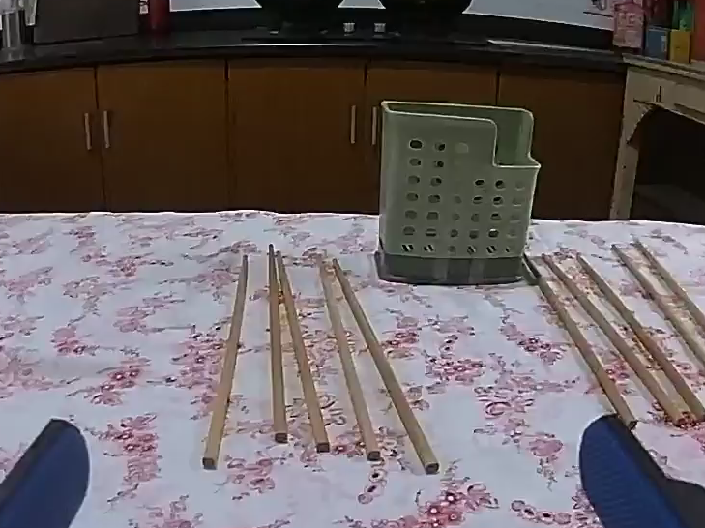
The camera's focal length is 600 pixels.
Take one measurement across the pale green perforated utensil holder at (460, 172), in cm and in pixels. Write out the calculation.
Physical size: about 13.1 cm
Opposite edges: (381, 191), (532, 195)
Apparent size = sqrt((532 - 381)^2 + (195 - 191)^2) = 151 px
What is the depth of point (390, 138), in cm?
47.6
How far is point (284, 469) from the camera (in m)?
0.30
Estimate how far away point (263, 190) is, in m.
1.72
